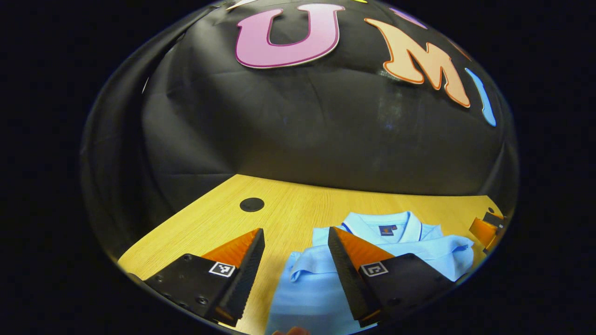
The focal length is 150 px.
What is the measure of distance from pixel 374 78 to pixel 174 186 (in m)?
0.71

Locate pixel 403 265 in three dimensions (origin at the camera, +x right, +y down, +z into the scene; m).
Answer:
(0.063, 0.065, 0.055)

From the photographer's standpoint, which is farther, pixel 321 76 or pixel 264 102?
pixel 264 102

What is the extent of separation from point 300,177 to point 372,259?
1.023 feet

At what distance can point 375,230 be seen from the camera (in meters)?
0.23

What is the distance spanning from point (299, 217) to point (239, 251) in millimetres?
183

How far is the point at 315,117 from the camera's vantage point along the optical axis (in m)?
0.30

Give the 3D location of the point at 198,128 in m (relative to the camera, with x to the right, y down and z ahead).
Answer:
(-0.301, -0.145, 0.356)

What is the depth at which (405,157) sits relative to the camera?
0.29 metres

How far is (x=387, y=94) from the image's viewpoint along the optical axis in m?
0.24

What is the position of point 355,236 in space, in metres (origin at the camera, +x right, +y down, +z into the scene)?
(0.054, 0.070, 0.121)

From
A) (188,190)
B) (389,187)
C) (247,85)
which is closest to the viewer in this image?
(247,85)

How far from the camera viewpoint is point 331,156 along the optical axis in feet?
1.09

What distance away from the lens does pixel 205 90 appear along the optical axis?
0.996 feet

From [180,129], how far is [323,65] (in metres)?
0.45

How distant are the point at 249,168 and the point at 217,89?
0.27 metres

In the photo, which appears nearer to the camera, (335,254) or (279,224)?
(335,254)

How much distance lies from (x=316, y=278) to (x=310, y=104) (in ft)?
1.15

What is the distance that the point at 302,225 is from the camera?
246 mm

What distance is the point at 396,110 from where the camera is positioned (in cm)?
24.8

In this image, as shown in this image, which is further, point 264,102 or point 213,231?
point 264,102

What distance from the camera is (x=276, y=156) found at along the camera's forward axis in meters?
0.37

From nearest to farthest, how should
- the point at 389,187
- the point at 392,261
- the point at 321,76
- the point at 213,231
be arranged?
the point at 392,261, the point at 213,231, the point at 321,76, the point at 389,187
